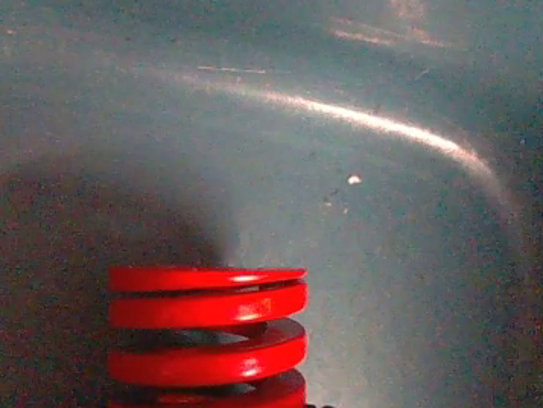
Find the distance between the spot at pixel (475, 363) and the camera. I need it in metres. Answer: 0.12 m
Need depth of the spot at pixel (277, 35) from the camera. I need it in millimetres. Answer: 101 mm
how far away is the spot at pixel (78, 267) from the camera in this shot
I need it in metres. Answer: 0.10 m
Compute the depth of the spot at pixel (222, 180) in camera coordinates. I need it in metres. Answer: 0.11 m
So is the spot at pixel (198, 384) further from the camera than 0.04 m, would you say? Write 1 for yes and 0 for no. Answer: 1
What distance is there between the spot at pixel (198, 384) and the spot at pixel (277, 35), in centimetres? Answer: 6 cm
